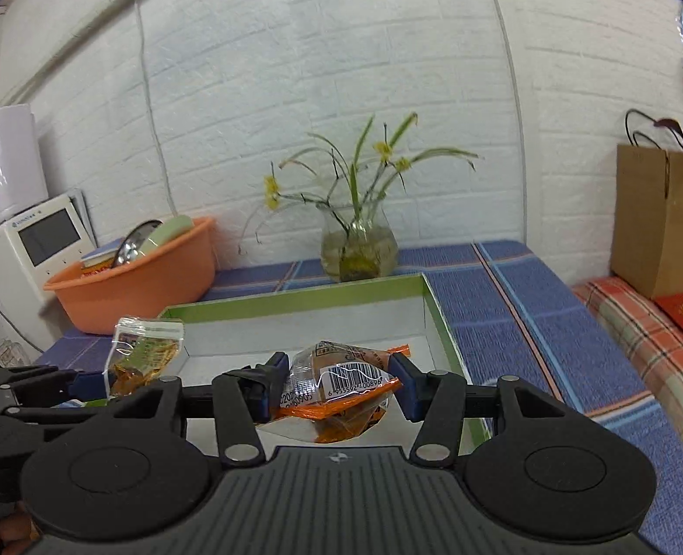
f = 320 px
Are the camera and the pouch near (142, 353) less than 0.1 meters apart? Return JSON.
Answer: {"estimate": false}
Camera-to-surface at (609, 215) range (m)? Return JSON.
Answer: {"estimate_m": 0.456}
I'd like the distance from the camera to the surface at (408, 46). I need it in m. Return JSON.
Answer: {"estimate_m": 0.412}
how far away is the surface at (343, 151) from the camera in this shot
I need it in m. Return JSON.
Answer: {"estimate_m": 0.503}
what is distance between the surface at (495, 296) and the pouch near (142, 353)
I need it in m. Return JSON.
Answer: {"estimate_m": 0.364}
